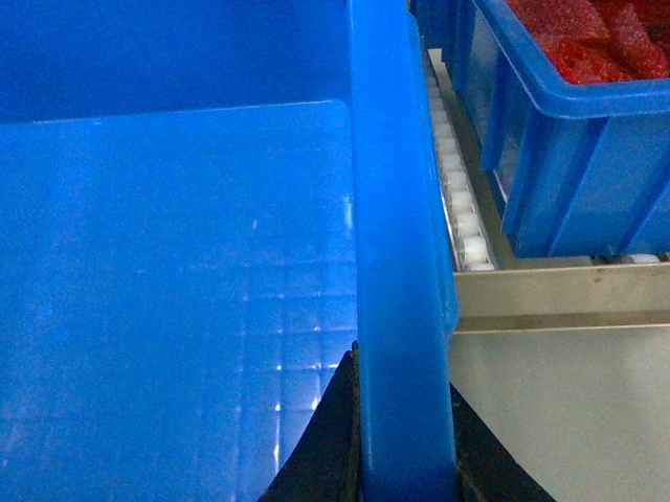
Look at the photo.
Input: Pixel (585, 163) — depth?
[a] 25.6 in
[b] 12.1 in
Output: b
Input: what depth is pixel (111, 149) at
[a] 11.9 in
[b] 7.9 in
[c] 3.4 in
[d] 5.2 in
Output: a
Input: So how far away from us is pixel (445, 421) in this picture?
[a] 5.7 in
[b] 2.7 in
Output: b
Input: Which is closer to the camera if you compare pixel (150, 145) and pixel (363, 38)?
[a] pixel (150, 145)
[b] pixel (363, 38)
Output: b
Input: Would pixel (335, 128) be more than 16 in from the camera in this shot?
[a] Yes
[b] No
Output: b
Input: What's the straight distance from pixel (445, 421) over to pixel (585, 163)?
[a] 49.8 in
[b] 24.5 in
[c] 12.1 in
Output: c
